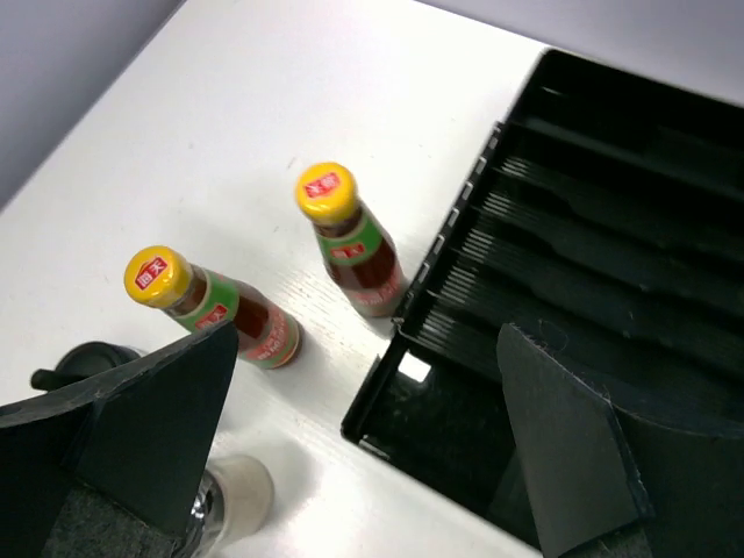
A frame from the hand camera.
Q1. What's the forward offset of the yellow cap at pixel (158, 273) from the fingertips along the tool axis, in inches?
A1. 2.8

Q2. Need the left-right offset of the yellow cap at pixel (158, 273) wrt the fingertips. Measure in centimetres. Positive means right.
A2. -11.2

